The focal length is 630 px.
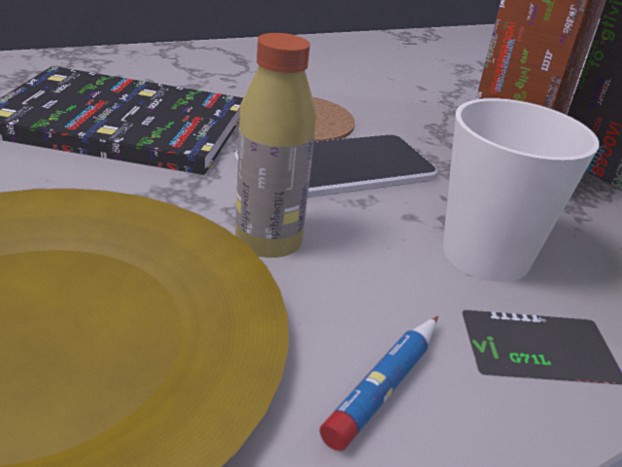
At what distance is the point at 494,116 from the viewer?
1.393 ft

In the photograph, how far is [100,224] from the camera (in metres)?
0.407

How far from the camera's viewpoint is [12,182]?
18.01 inches

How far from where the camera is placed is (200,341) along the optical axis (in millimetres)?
333

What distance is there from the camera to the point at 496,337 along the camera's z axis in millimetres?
368

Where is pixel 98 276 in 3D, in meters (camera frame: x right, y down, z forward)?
(-0.124, 0.025, 0.374)

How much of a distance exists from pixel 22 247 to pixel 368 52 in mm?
540

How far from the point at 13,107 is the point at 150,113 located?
10.7 cm

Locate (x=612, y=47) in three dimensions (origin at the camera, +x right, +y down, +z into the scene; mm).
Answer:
(256, -158, 522)

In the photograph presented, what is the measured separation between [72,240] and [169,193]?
0.090 meters

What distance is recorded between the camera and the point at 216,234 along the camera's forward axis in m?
0.404

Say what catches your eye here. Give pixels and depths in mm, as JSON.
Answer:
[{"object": "card", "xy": [540, 347], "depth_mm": 364}, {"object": "marker", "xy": [375, 387], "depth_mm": 307}, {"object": "book", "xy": [114, 119], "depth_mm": 525}, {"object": "bottle", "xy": [275, 148], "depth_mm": 368}]

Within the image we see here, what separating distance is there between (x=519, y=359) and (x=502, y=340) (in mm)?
16

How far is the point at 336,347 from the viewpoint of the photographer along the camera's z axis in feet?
1.145

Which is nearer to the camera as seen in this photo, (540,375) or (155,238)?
(540,375)

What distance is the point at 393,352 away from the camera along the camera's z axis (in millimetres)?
329
